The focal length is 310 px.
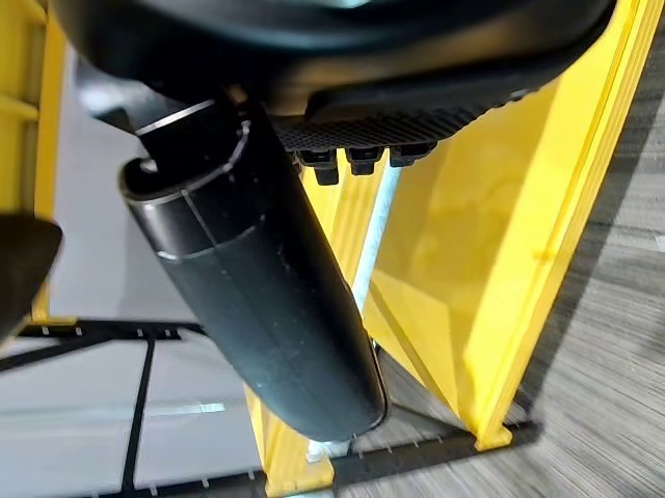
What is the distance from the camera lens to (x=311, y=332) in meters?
0.067

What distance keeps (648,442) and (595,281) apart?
0.268m

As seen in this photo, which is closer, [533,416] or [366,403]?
[366,403]

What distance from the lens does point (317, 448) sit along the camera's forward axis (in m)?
0.396

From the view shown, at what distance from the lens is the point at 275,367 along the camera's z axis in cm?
6.9

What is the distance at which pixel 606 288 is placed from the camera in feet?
1.849

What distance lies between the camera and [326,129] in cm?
7.0

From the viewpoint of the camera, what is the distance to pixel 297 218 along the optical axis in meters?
0.060

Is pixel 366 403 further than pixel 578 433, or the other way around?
pixel 578 433

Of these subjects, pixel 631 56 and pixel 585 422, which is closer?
pixel 631 56

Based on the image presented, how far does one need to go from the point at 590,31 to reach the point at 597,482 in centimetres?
78.0

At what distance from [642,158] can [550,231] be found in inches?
9.67

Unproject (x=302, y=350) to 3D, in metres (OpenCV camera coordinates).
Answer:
(-0.006, 0.019, 0.068)

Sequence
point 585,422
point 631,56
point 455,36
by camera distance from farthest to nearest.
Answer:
point 585,422
point 631,56
point 455,36

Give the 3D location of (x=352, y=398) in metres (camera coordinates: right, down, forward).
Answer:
(0.005, 0.035, 0.080)

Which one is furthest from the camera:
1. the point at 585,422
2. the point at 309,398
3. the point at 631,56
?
the point at 585,422

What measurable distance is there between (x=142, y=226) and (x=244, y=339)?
29 millimetres

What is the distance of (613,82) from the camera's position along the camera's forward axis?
42.3 cm

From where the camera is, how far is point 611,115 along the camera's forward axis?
1.389 ft

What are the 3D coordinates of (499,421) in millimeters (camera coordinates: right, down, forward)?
(288, 278, 540)

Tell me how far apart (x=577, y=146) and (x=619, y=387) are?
413 millimetres

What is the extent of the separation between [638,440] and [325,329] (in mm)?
716

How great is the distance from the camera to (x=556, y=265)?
0.470 m
